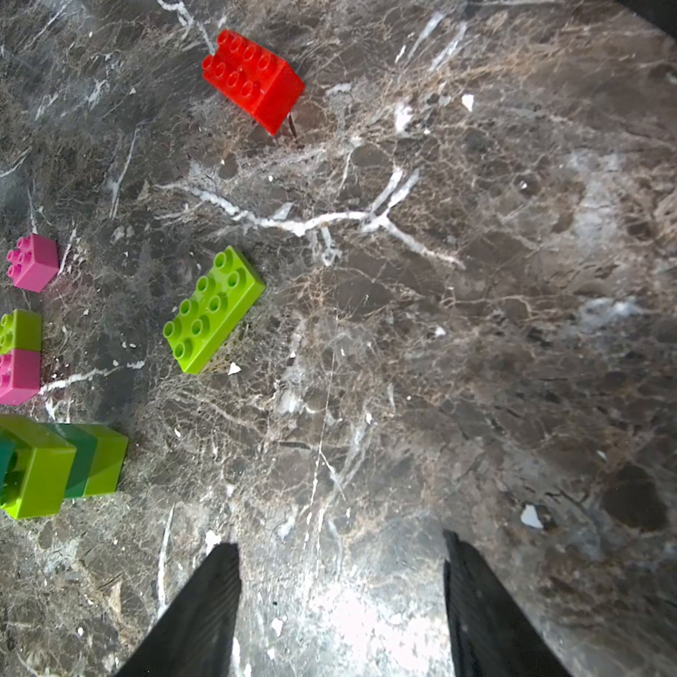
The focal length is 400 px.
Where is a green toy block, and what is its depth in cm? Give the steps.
Location: (232, 286)
Edges: (175, 356), (248, 263)
Span in pixels = √((248 − 175)² + (356 − 263)²) = 118 px
Real span ≈ 6.4 cm
Distance = focal length × real span / span in pixels = 400 × 6.4 / 118 = 21.7 cm
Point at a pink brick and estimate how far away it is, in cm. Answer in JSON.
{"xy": [33, 256], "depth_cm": 32.4}
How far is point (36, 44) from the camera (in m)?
0.48
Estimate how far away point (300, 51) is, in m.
0.24
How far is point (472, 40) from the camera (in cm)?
18.3
